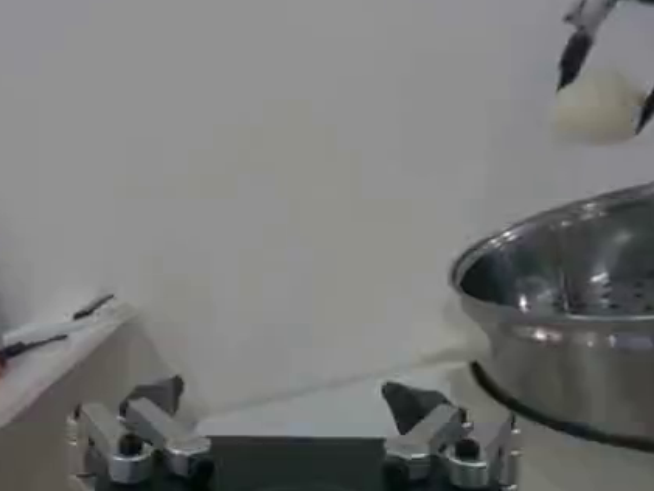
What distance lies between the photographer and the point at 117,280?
2.537 ft

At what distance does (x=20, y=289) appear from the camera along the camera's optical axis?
0.788m

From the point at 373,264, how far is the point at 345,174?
0.436 feet

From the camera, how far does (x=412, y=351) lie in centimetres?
76.2

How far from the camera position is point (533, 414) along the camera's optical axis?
32.6cm

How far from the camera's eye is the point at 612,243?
0.486 m

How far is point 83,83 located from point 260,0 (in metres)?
0.285

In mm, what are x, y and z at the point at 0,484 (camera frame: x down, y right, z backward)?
(444, -605, -864)

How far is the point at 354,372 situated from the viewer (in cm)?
77.3

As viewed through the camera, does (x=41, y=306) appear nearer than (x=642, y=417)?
No

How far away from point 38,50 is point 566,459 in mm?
810

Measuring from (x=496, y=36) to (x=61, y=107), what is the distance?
60.9 centimetres

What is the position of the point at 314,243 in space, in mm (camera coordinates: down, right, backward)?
(-3, -20, -741)

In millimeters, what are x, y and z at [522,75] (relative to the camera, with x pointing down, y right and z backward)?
(-210, 239, -677)

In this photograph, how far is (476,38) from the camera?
0.671 m

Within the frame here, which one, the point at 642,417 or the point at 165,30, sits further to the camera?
the point at 165,30

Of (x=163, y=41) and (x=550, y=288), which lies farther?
(x=163, y=41)

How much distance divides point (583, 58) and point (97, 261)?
2.220 feet

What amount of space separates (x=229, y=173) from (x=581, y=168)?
0.461m

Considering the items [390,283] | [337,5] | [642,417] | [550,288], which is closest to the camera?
[642,417]

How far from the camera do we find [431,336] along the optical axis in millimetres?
755

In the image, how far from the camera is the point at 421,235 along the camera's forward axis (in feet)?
2.389

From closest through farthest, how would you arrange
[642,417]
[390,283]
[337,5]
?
1. [642,417]
2. [337,5]
3. [390,283]
